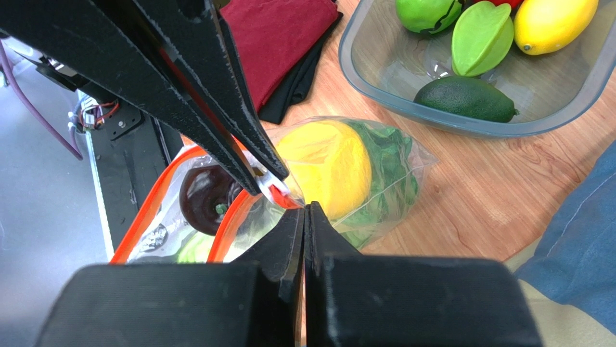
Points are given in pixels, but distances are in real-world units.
(1) Tell me the distance between point column 194, row 29 and point column 132, row 70.
Solution: The distance from point column 194, row 29 to point column 132, row 70 is 2.1 cm.
(2) I'm trying to figure out if point column 275, row 40 or point column 562, row 73 is closer to the camera. Which?
Solution: Looking at point column 275, row 40 and point column 562, row 73, what sits nearer the lens is point column 562, row 73.
(3) please estimate depth for point column 132, row 70
Solution: Point column 132, row 70 is at a depth of 8.6 cm.
